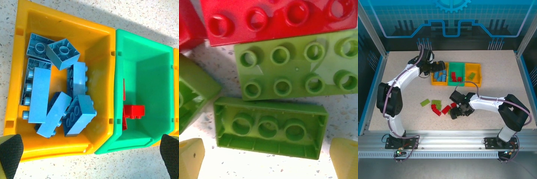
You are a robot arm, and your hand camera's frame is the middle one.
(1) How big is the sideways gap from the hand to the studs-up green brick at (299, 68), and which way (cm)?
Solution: Right by 1.6 cm.
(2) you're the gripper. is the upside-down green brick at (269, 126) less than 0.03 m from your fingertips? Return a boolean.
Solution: True
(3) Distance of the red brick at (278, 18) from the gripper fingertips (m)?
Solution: ~0.073 m.
